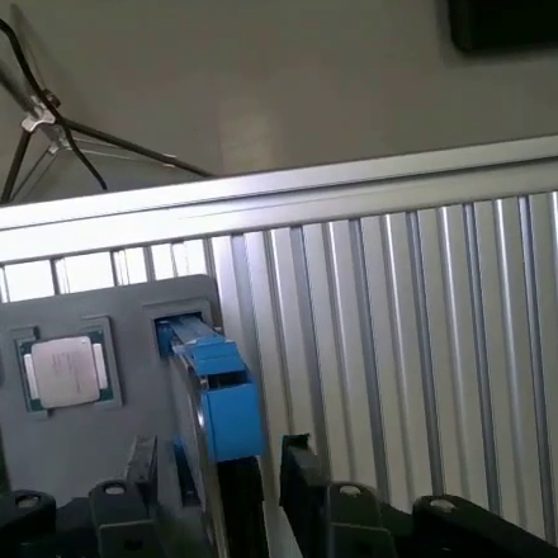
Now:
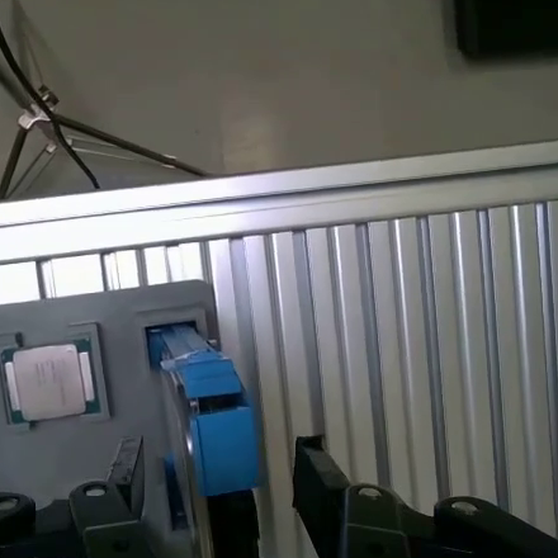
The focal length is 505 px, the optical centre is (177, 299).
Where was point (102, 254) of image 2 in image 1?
[111, 251]
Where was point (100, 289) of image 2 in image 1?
[111, 285]
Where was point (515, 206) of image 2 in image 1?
[499, 199]
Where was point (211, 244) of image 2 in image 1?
[213, 240]
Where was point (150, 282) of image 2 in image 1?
[157, 277]
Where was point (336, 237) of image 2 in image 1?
[331, 232]
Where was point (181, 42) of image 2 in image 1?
[179, 43]
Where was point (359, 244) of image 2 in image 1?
[353, 238]
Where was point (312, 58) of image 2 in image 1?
[308, 57]
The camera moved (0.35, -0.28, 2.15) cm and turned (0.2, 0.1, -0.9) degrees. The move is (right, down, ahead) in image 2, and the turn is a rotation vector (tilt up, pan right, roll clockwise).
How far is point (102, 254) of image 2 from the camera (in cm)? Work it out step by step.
In image 1: (111, 251)
Lens distortion: small
With the camera's turn undone = (111, 251) rotated by (-0.2, -0.1, 0.9) degrees = (111, 252)
Disparity in x = 111 - 102 = 9 px, too small to triangulate
Depth by eye ~ 31.7 cm
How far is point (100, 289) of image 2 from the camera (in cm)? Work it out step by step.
In image 1: (111, 285)
Lens distortion: small
With the camera's turn undone = (111, 285) rotated by (-0.2, -0.1, 0.9) degrees = (110, 286)
Disparity in x = 110 - 100 = 10 px
Pixels from centre = 110 - 177 = -67 px
Depth = (focal length * move right - pixels from centre * move ahead) / disparity = (505 * 0.35 - (-67) * 2.15) / 10 = (176.75 - (-144.05)) / 10 = 320.8 / 10 = 32.1 cm
